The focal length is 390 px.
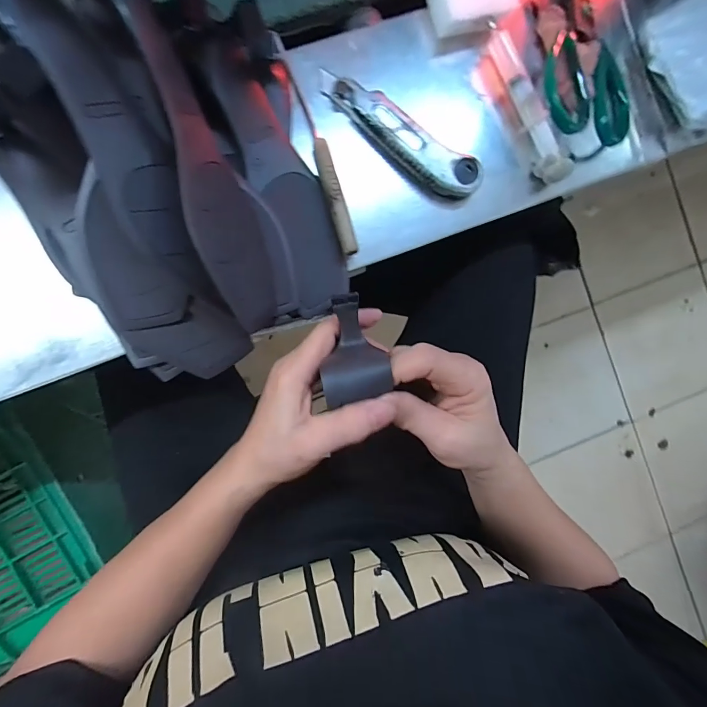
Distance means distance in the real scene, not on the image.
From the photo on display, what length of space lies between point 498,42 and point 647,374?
1448mm

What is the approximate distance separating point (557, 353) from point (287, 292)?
1.22 m

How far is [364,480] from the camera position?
35.5cm

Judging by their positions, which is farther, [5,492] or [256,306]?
[5,492]

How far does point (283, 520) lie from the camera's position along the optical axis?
1.039 ft

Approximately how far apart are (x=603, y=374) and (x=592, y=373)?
0.100ft

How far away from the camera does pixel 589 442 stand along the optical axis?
1263 mm

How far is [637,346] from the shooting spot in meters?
1.41

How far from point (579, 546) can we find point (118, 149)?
46.1 cm

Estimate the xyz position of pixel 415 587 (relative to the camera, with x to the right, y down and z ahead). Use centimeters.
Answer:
(3.5, 13.3, 22.0)

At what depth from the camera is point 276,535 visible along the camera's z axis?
1.014ft

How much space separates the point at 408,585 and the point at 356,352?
0.15 m

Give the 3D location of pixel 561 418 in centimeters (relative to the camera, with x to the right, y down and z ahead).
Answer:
(69.5, 21.8, 129.4)

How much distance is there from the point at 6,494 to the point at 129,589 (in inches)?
17.43

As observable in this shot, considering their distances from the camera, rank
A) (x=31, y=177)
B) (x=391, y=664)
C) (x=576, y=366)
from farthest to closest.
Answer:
1. (x=576, y=366)
2. (x=31, y=177)
3. (x=391, y=664)

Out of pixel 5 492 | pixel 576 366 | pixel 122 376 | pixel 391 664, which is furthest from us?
pixel 576 366

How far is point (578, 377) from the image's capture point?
50.05 inches

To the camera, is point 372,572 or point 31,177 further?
point 31,177

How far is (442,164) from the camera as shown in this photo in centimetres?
33.6

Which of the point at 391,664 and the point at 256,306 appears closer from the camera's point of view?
the point at 391,664

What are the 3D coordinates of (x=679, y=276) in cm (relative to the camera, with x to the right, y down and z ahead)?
(110.9, -26.2, 131.7)

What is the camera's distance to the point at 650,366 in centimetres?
139.3

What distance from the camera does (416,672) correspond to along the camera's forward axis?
0.641 ft
